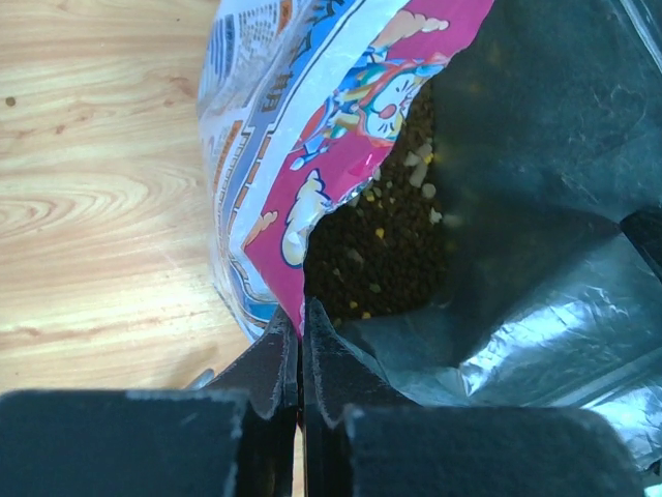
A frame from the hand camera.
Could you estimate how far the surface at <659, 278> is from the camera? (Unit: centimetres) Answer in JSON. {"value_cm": 18.4}
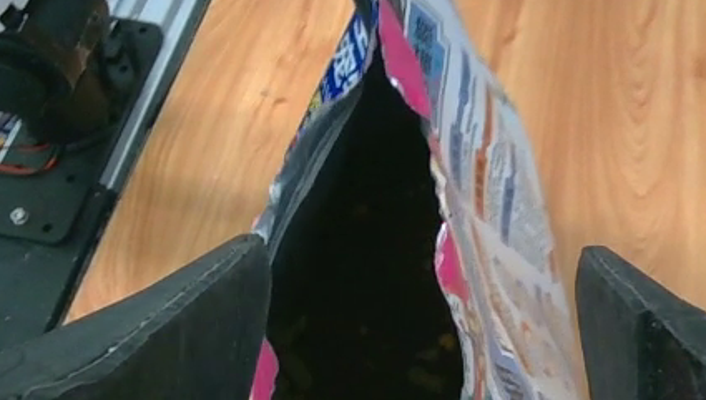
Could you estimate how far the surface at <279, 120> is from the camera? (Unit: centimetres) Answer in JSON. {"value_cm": 56.9}
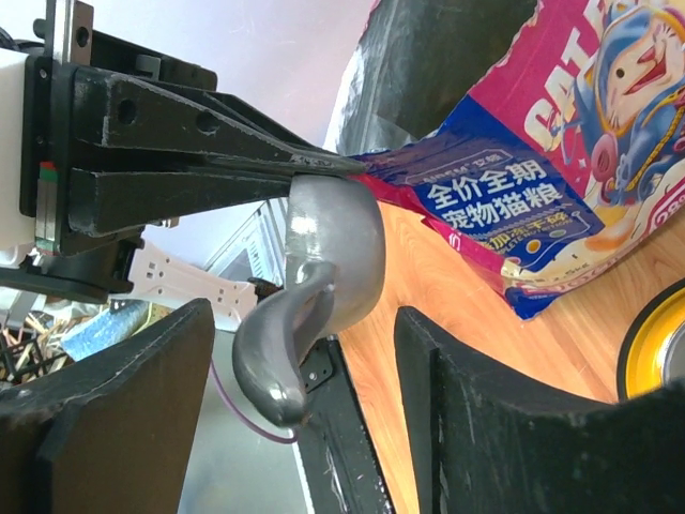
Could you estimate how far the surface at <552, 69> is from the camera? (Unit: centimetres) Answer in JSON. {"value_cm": 24.6}
